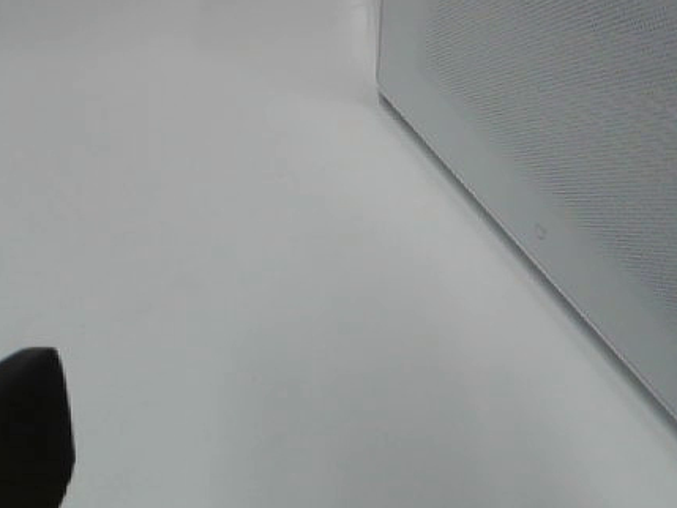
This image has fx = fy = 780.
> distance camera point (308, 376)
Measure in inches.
15.6 inches
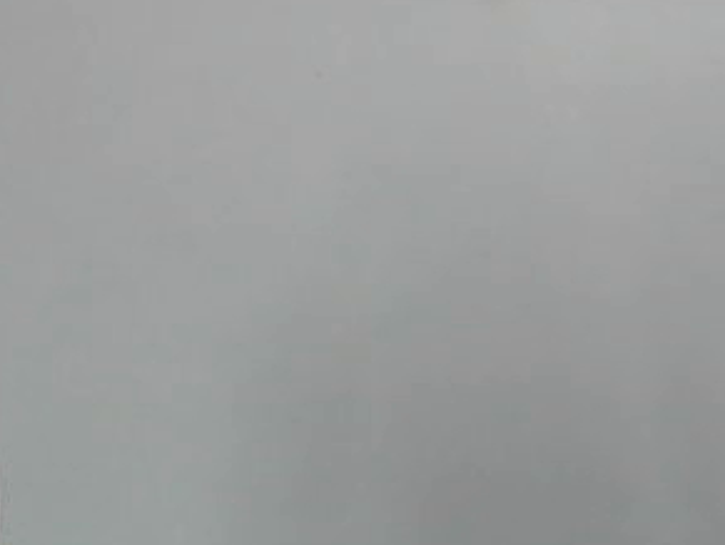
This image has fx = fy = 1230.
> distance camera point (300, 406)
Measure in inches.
15.7 inches
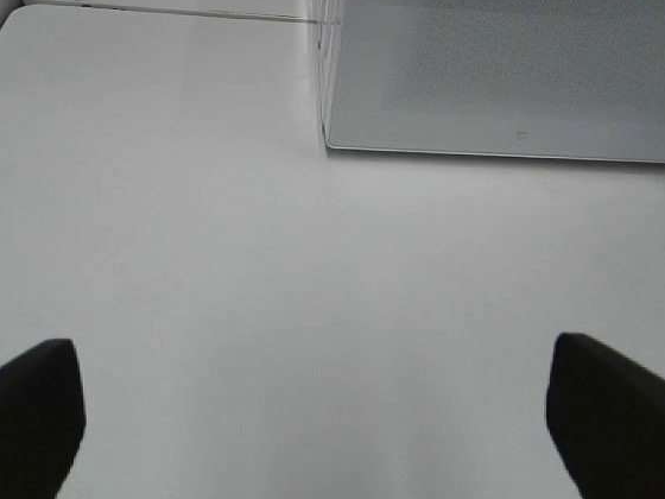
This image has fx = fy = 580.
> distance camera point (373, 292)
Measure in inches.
16.9 inches
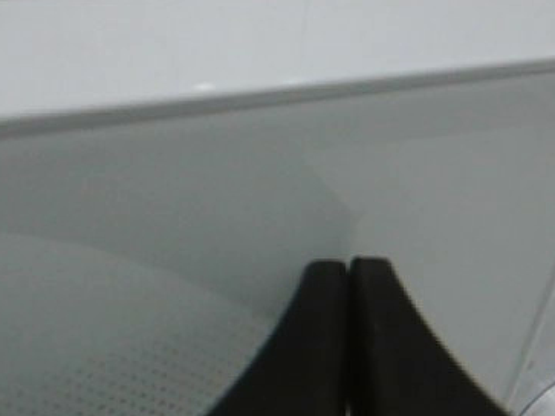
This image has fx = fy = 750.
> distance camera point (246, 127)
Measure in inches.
3.9 inches
